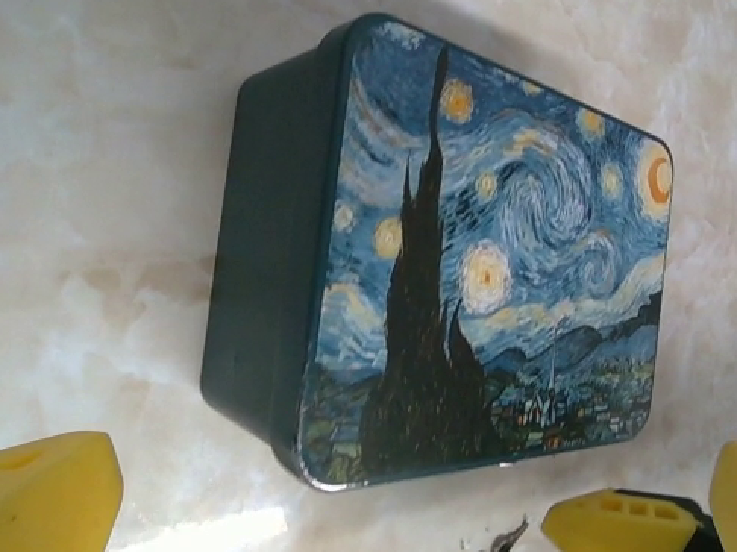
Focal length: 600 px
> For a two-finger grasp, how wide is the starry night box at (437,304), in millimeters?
126 mm
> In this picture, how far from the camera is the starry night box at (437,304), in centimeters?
17.6 cm
